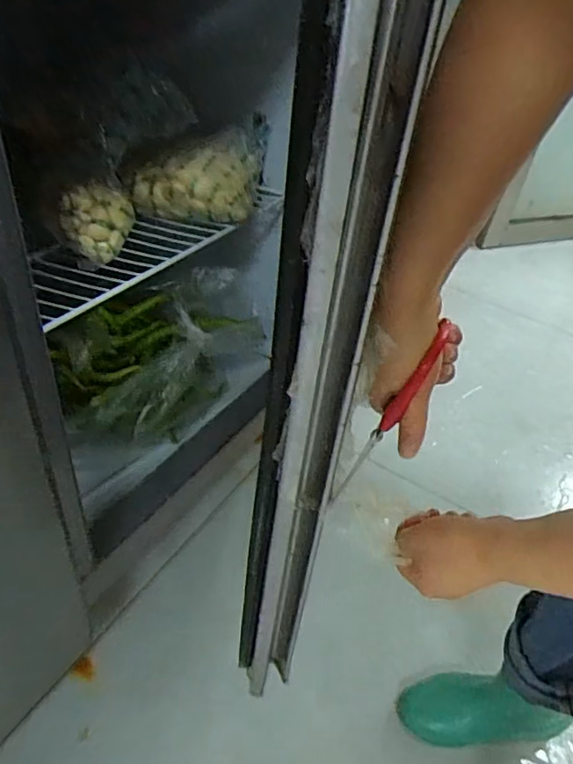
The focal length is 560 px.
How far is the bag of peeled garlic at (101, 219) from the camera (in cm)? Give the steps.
Edge pixels: (97, 182), (97, 266)
Actual size ≈ 10.2 cm
Apparent size = 266 − 182 = 84 px
Depth = focal length × actual size / apparent size = 560 × 10.2 / 84 = 68.0 cm
